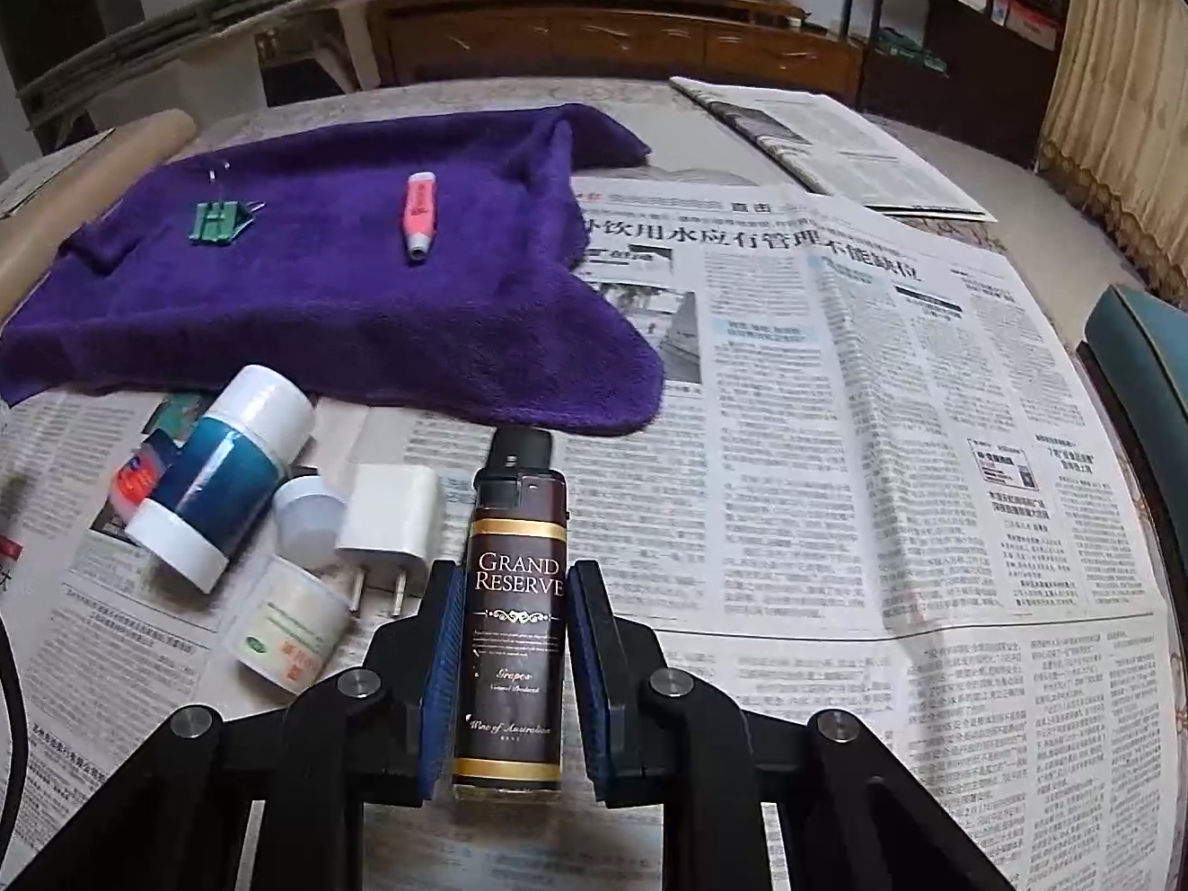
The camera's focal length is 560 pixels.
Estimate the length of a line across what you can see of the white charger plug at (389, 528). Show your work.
Physical span ≈ 3.7 cm
Opposite edges: (377, 586), (404, 464)
Apparent span = √((404 − 377)² + (586 − 464)²) = 125 px
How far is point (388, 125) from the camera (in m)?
0.317
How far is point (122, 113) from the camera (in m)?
1.119
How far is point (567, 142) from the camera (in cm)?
27.3
